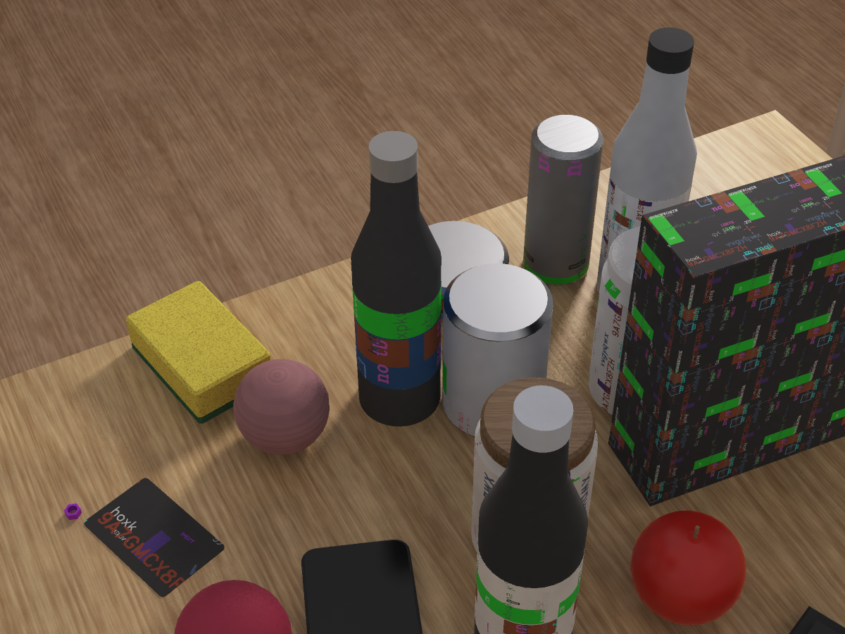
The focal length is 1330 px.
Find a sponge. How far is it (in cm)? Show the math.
Pixel: (196, 349)
Edges: (159, 379), (232, 315)
Span in pixels = sqrt((232 - 159)**2 + (379 - 315)**2) = 97 px
True span ~ 7.1 cm
Depth = focal length * true span / span in pixels = 1330 * 7.1 / 97 = 97.4 cm
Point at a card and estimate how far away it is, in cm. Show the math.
Pixel: (154, 537)
Edges: (126, 565), (180, 507)
Span in pixels = sqrt((180 - 126)**2 + (565 - 507)**2) = 79 px
True span ~ 5.4 cm
Depth = focal length * true span / span in pixels = 1330 * 5.4 / 79 = 90.9 cm
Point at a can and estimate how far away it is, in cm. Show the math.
Pixel: (491, 337)
Edges: (443, 349), (549, 350)
Span in pixels = sqrt((549 - 443)**2 + (350 - 349)**2) = 106 px
True span ~ 7.2 cm
Depth = focal length * true span / span in pixels = 1330 * 7.2 / 106 = 90.3 cm
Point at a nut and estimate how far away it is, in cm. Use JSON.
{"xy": [70, 508], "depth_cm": 90.7}
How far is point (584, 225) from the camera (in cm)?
101.7
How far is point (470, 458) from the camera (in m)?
0.938
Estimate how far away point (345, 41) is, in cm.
284.3
